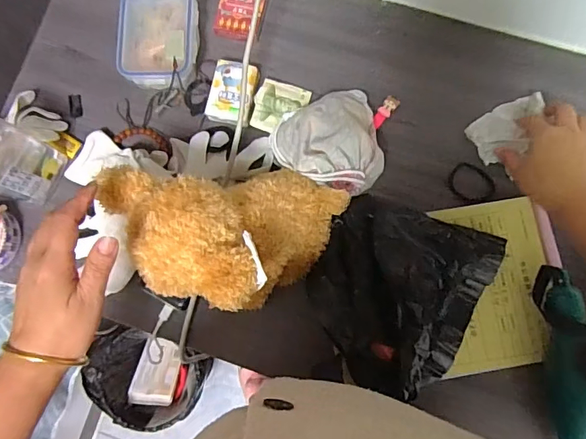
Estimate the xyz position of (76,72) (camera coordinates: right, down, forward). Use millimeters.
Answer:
(-295, -200, 634)

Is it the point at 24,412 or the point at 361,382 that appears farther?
the point at 361,382

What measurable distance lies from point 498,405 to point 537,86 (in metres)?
0.405

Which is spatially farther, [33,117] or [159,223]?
[33,117]

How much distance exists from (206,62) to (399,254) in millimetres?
360

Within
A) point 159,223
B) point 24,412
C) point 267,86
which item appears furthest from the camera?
point 267,86

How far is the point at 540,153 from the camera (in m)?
0.476

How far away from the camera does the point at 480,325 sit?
54.1cm

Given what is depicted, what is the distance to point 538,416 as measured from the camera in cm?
52.6

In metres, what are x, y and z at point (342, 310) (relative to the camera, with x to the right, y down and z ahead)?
(0.056, 0.103, 0.531)

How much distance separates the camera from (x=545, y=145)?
47.6 centimetres

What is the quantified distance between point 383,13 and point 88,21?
40.9 centimetres

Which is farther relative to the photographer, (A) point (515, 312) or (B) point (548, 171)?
(A) point (515, 312)

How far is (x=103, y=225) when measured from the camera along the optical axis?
1.865 feet

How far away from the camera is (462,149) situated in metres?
0.583

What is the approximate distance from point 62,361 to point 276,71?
43.5 centimetres

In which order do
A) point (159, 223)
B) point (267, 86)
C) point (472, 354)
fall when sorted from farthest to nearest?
point (267, 86) → point (472, 354) → point (159, 223)

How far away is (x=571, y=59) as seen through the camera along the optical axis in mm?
599

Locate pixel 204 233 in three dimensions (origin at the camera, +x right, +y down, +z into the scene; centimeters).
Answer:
(-7.5, 1.2, 39.3)

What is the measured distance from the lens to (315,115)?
0.539 m

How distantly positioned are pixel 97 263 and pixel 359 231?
0.306 meters

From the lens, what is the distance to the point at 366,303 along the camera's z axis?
1.736 ft

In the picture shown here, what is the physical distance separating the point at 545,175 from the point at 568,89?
21.1cm
